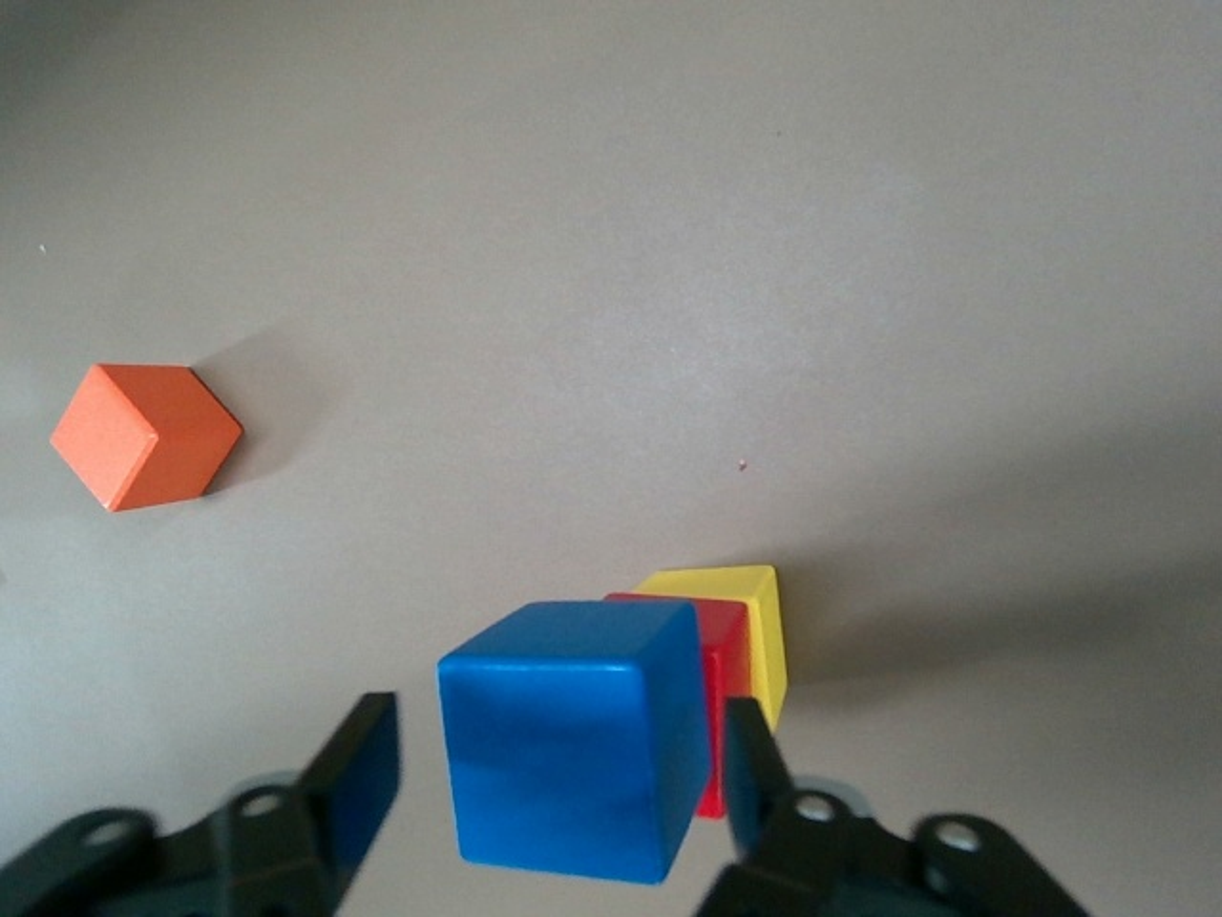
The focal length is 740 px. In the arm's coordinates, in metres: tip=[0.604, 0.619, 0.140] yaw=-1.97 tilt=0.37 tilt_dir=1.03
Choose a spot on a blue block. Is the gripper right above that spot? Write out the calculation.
Blue block: at (571, 734)
Going straight down, the gripper lands at: (567, 730)
Error right in the image ≈ 0.005 m
Error up in the image ≈ 0.003 m
Image right, in the arm's axes = (cos(yaw), sin(yaw)) = (cos(-1.97), sin(-1.97)) = (-0.389, -0.921)
Image up, in the arm's axes = (-sin(yaw), cos(yaw)) = (0.921, -0.389)
Move = error right · image right + error up · image up = 0.005 · (-0.389, -0.921) + 0.003 · (0.921, -0.389) = (0.001, -0.006) m
New position = tip + move = (0.604, 0.619) + (0.001, -0.006) = (0.605, 0.613) m
Length of the move = √(0.001² + (-0.006)²) = 0.006 m
Lined up (within 0.02 m)? 0.006 < 0.02, so yes
